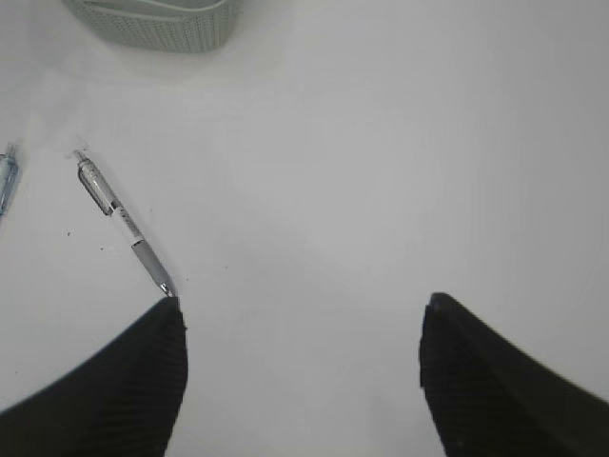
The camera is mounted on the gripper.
For the next grasp on the blue-grey pen at [9, 168], shift left or shift right? Tell me briefly. Left, I think.
distance from fingertips to the grey pen at [89, 175]? Round it. Tell me briefly. 13 inches in a straight line.
How far from the camera would you say the blue-grey pen at [9, 168] is? Round it. Tell me briefly. The depth is 15 inches.
